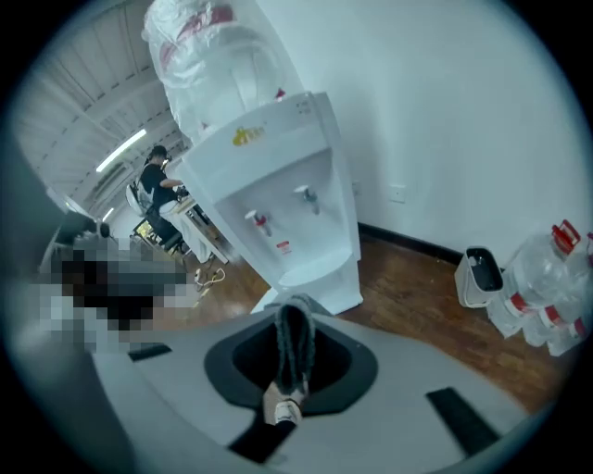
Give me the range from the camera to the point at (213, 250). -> It's roughly 130.2 centimeters from the lens.
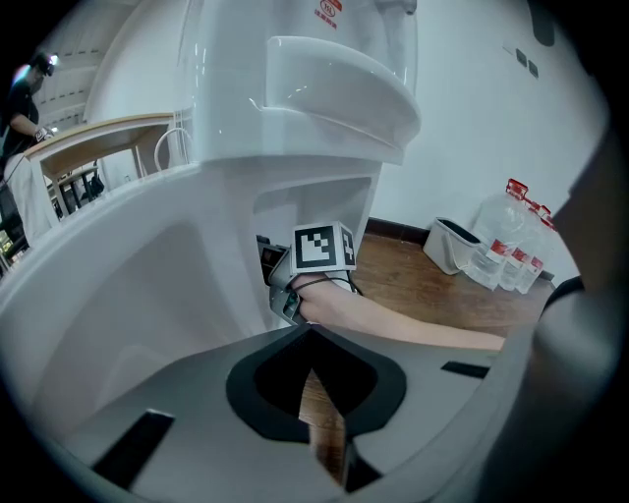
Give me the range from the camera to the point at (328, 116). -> It's roughly 6.5 centimeters from the lens.
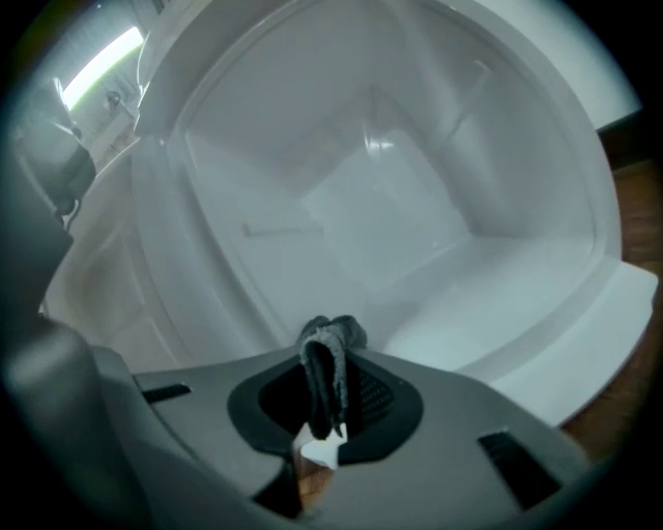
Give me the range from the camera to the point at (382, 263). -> It's roughly 22.7 centimeters from the lens.
